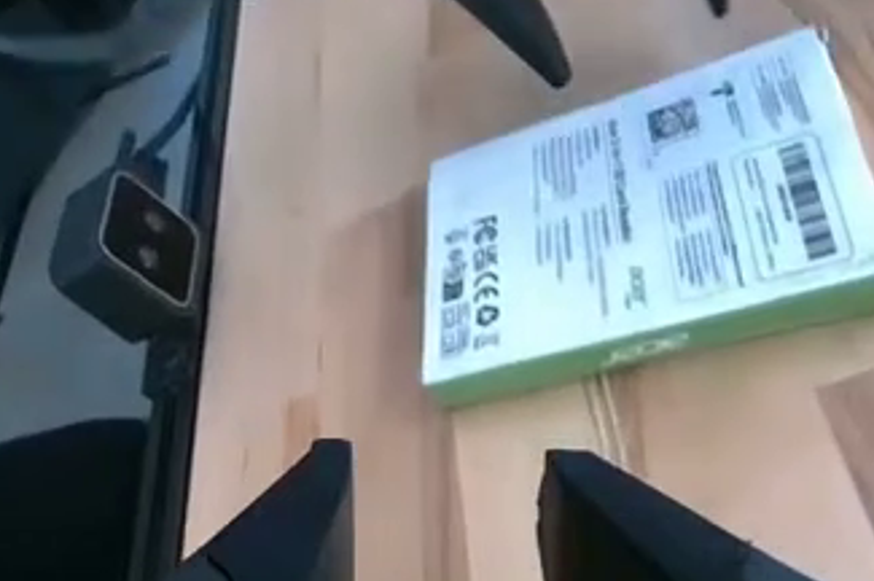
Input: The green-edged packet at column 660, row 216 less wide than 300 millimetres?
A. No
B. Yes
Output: B.
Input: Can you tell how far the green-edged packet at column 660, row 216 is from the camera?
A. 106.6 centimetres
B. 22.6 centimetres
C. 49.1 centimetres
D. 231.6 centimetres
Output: B.
